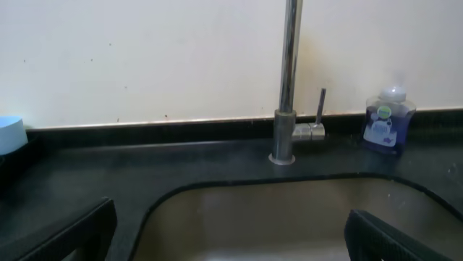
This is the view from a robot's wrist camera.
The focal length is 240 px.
- Is the soap bottle at (387,119) on the left or right of the gripper as seen in the photo?
- That's right.
- Please estimate how far the faucet at (289,80) lies ahead of the gripper tips along its pointing axis. I need it in cm.
- Looks like 29.9 centimetres.
- What is the forward (approach-axis) distance from the jaw tips to the soap bottle at (387,119) in cm?
- About 32.6 centimetres.
- In this picture, the faucet at (289,80) is left of the gripper or right?
- Looks like right.
